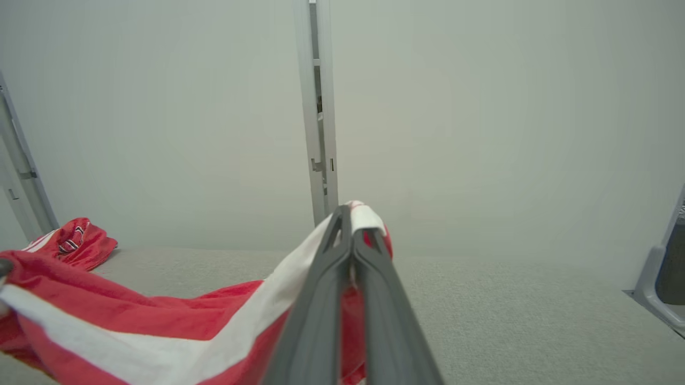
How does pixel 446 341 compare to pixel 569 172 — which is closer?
pixel 446 341

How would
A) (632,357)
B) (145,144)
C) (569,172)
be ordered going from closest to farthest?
(632,357) → (569,172) → (145,144)

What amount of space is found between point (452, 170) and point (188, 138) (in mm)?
756

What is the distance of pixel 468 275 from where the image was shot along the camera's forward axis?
1.431 feet

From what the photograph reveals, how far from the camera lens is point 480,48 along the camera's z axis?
61.8 centimetres

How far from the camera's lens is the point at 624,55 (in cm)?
58.4

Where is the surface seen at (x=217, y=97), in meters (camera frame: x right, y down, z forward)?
(-0.342, -0.258, 0.720)

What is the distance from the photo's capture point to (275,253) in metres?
0.530

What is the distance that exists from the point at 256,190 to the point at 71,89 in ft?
2.069

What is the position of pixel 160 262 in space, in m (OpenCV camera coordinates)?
(-0.357, 0.140, 0.514)

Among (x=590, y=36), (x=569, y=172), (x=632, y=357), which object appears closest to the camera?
(x=632, y=357)

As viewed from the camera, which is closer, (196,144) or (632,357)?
(632,357)

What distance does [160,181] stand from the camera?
821mm

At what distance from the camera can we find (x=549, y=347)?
0.297m

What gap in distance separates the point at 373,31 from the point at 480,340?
655 mm

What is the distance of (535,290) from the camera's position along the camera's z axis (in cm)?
39.7

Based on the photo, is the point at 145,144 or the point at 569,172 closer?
the point at 569,172

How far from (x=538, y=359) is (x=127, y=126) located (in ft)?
3.477

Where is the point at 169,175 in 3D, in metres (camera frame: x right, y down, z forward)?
(-0.533, -0.049, 0.811)

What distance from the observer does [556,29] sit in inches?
23.11

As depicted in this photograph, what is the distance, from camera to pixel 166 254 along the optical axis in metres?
0.541

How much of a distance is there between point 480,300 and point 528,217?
0.482 meters

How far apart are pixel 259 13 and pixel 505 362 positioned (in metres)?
0.817
